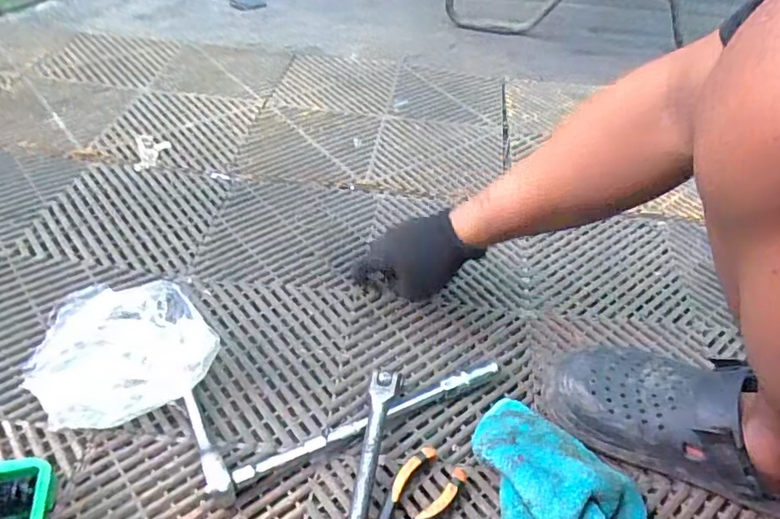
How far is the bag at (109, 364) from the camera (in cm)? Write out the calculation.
Opposite edges: (30, 355), (216, 354)
Real span: about 17.0 cm
Span in pixels = sqrt((216 - 30)^2 + (355 - 354)^2) = 186 px
Focal length: about 540 px
Depth = focal length * real span / span in pixels = 540 * 17.0 / 186 = 49.4 cm
